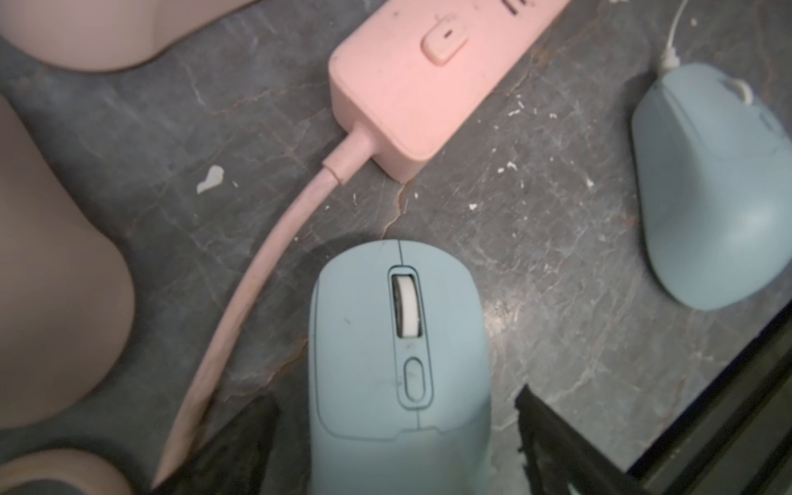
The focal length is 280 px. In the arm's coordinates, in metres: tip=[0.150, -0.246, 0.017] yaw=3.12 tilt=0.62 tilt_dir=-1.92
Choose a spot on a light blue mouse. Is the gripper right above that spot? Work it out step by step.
Light blue mouse: pixel (398, 364)
Going straight down, the gripper lands at: (393, 406)
Gap right in the image ≈ -0.002 m
Gap up in the image ≈ 0.019 m
Image right, in the arm's axes = (cos(yaw), sin(yaw)) = (cos(3.12), sin(3.12)) = (-1.000, 0.022)
Image up, in the arm's axes = (-sin(yaw), cos(yaw)) = (-0.022, -1.000)
Move = gap right × image right + gap up × image up = -0.002 × (-1.000, 0.022) + 0.019 × (-0.022, -1.000) = (0.002, -0.019) m
Goal = tip + move = (0.150, -0.246) + (0.002, -0.019) = (0.152, -0.265) m
Length of the move = √(0.002² + (-0.019)²) = 0.019 m
Lined up (within 0.02 m)? 0.019 < 0.02, so yes
